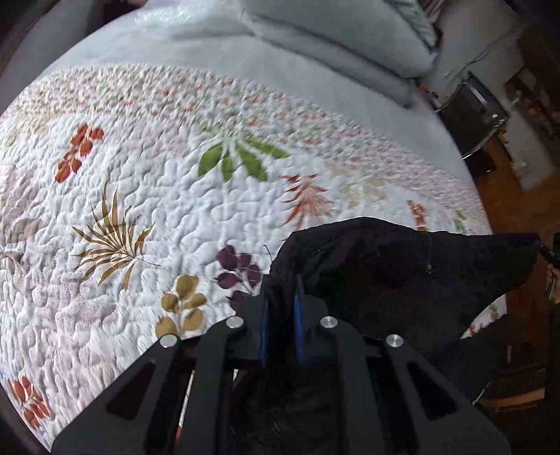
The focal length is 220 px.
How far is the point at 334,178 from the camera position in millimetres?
330

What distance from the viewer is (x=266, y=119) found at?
32.0 centimetres

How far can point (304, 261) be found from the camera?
16.1cm

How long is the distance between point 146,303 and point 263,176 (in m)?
0.200

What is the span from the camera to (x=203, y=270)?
0.628 feet

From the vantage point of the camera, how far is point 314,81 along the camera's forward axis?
45.4 cm

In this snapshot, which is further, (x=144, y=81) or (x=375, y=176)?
(x=375, y=176)

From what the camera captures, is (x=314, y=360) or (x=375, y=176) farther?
(x=375, y=176)

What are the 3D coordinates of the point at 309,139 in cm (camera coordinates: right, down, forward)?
(4.8, -15.5, 34.4)

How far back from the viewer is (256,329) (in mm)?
74

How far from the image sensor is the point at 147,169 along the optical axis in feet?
0.664

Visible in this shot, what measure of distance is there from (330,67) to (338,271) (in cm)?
64.0

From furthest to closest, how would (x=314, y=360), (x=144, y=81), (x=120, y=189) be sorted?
(x=144, y=81) → (x=120, y=189) → (x=314, y=360)

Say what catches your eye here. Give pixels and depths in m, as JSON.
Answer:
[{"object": "black pants", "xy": [403, 266], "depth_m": 0.203}, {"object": "floral quilt", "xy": [147, 196], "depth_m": 0.192}]

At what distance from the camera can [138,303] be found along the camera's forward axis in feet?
0.494

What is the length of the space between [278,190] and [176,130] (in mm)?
160

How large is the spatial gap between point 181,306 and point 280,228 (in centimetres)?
13.9

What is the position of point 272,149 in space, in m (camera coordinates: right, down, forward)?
(-0.013, -0.116, 0.295)
